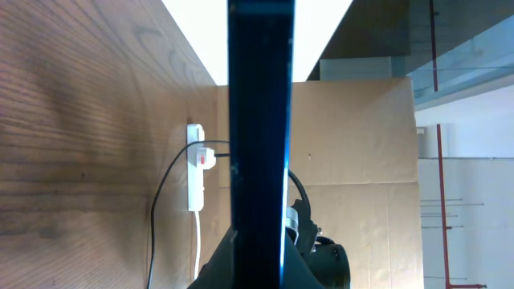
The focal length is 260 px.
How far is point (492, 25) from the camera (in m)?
2.603
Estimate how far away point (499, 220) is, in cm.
284.5
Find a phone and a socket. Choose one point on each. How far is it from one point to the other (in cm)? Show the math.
Phone: at (261, 144), depth ≈ 5.3 cm
Socket: at (195, 173), depth ≈ 61.5 cm
Offset in the image plane ≈ 16.5 cm
Depth offset = 61.5 - 5.3 = 56.2 cm
Distance = sqrt(offset in the image plane^2 + depth offset^2) = sqrt(16.5^2 + 56.2^2) = 58.6 cm
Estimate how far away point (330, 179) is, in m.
1.002
